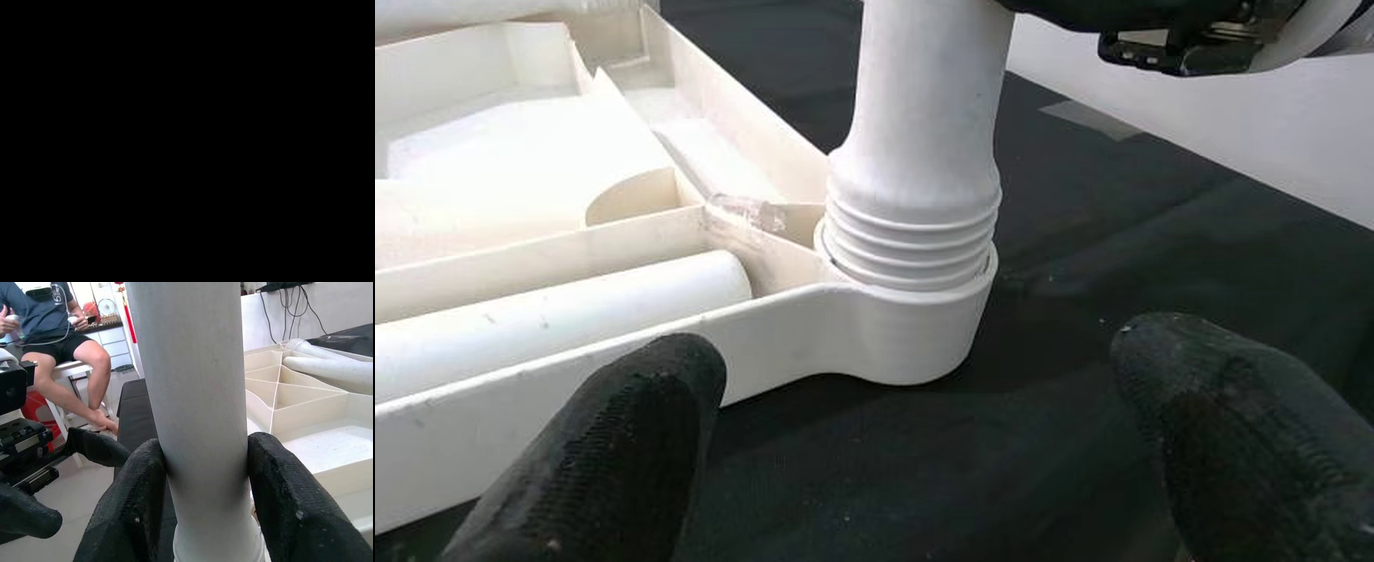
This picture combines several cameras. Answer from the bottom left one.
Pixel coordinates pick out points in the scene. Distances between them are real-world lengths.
Question: Work out how far the spot at pixel [344, 373] is from the spot at pixel [193, 444].
Answer: 34.3 centimeters.

Question: Depth reading at the spot at pixel [344, 373]?
Answer: 33.3 centimeters.

Question: How far into the scene is the spot at pixel [246, 454], counting from the camera?
Answer: 8.8 centimeters.

Question: From where this photo was taken, how far away is the spot at pixel [97, 373]?
Answer: 128.0 centimeters.

